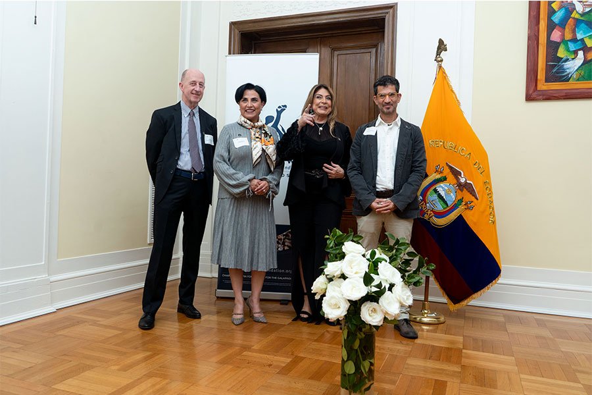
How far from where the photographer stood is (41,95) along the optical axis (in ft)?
9.80

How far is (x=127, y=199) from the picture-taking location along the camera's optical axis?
3.80 meters

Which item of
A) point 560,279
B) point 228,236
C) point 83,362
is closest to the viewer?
point 83,362

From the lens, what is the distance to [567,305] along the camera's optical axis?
3.42 metres

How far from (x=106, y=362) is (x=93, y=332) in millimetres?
552

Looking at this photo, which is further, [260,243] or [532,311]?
[532,311]

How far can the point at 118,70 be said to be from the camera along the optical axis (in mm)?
3654

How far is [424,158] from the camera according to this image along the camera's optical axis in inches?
115

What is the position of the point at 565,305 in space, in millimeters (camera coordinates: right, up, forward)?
(2027, -809, 3424)

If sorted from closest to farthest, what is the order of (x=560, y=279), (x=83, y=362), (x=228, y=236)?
(x=83, y=362) → (x=228, y=236) → (x=560, y=279)

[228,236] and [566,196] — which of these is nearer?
[228,236]

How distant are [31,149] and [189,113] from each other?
3.38 feet

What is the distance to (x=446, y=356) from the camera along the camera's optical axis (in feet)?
7.89

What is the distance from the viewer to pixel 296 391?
1904 millimetres

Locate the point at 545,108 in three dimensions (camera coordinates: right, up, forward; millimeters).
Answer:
(1941, 688, 3537)

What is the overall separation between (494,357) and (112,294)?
277cm

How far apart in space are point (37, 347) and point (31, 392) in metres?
0.59

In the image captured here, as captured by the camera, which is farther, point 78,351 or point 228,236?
point 228,236

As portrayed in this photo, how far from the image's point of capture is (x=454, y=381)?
6.75ft

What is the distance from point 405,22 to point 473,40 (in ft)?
1.93

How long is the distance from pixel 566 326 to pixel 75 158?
3651 mm

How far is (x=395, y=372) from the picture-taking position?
214 centimetres

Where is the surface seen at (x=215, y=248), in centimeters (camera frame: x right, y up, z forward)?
(-53, -33, 298)
